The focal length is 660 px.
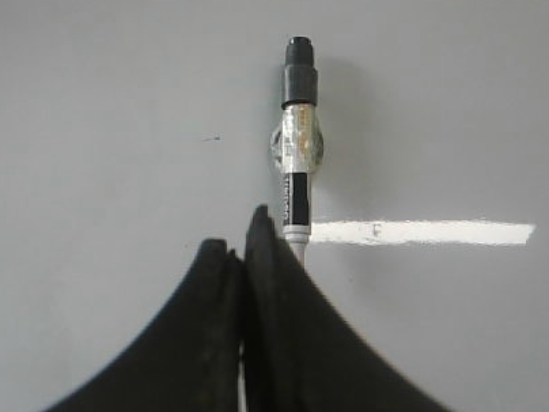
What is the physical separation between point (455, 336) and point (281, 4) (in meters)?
0.213

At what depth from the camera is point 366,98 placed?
0.388 m

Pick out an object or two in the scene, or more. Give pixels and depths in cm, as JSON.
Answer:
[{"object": "marker", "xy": [299, 140], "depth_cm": 35.8}, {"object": "whiteboard", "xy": [57, 84], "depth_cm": 38.6}]

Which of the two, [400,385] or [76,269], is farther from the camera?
[76,269]

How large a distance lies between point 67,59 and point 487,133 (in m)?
0.250

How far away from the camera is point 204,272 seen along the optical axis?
11.1cm

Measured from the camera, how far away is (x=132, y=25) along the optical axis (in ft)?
1.286

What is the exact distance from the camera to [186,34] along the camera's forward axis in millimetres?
392

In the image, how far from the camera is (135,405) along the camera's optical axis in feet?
0.226

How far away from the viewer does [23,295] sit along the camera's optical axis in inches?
14.61

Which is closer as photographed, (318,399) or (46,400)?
(318,399)

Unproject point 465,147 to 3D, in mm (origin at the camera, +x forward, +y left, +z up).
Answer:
(385, -109, 34)

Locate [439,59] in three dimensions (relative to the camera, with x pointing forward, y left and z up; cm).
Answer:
(39.2, -9.8, 8.7)

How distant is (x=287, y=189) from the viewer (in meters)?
0.358

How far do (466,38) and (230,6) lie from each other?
0.142m

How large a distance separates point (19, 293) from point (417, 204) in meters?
0.227

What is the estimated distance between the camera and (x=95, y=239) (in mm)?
375

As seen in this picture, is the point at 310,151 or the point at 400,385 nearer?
the point at 400,385
